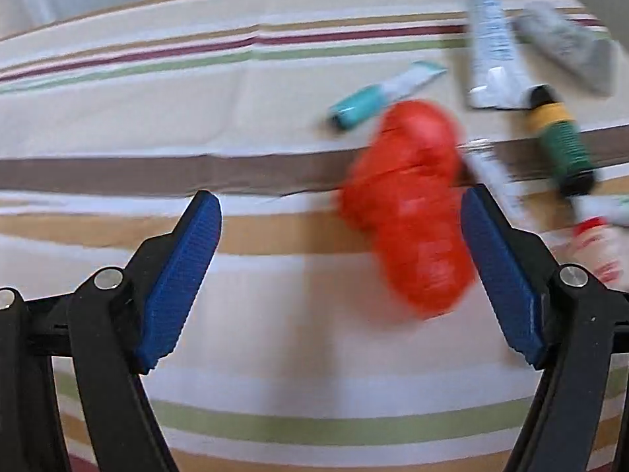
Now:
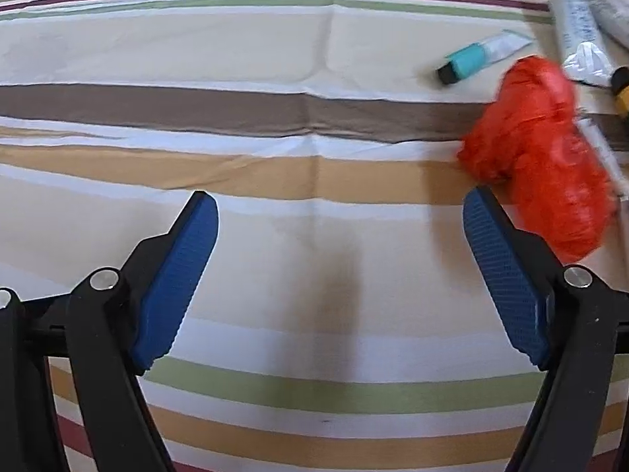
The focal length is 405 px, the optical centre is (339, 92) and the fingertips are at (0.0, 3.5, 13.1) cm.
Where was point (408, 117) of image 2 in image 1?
[298, 169]
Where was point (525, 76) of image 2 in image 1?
[393, 124]
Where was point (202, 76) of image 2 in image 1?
[127, 144]
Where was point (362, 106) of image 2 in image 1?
[258, 162]
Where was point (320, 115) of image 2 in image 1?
[221, 174]
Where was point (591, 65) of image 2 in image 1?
[505, 87]
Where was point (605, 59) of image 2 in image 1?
[524, 78]
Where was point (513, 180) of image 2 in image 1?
[373, 234]
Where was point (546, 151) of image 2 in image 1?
[397, 205]
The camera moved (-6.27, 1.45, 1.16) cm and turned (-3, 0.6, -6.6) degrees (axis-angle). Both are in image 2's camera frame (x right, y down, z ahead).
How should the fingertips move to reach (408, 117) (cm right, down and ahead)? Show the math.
Match in image 1: (298, 169)
Lens distortion: small
With the camera's turn undone = (298, 169) rotated by (3, -0.6, 6.6) degrees = (287, 142)
Shift in x = 287 - 408 = -121 px
Pixels from centre = 287 - 339 = -52 px
Depth = (focal length * move right - pixels from centre * move ahead) / shift = (405 * (-6.27) - (-52) * 1.16) / (-121) = (-2539.35 - (-60.32)) / (-121) = -2479.03 / (-121) = 20.5 cm
Right of the camera = (x - centre x) * depth / focal length = (408 - 339) * 20.5 / 405 = 3.5 cm
Down from the camera = (y - centre y) * depth / focal length = (117 - 92) * 20.5 / 405 = 1.3 cm
Offset = (right, down, depth) - fingertips = (3.5, 1.3, 20.5) - (0.0, 3.5, 13.1) = (3.5, -2.2, 7.4) cm
Between the fingers? no
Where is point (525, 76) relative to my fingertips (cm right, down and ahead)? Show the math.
Match in image 1: (393, 124)
Lens distortion: too large to triangulate
Estimated depth ≈ 16.7 cm
Right of the camera ≈ 8.3 cm
Down from the camera ≈ -0.7 cm
Offset = (right, down, depth) - fingertips = (8.3, -0.7, 16.7) - (0.0, 3.5, 13.1) = (8.3, -4.2, 3.6) cm
Between the fingers? no
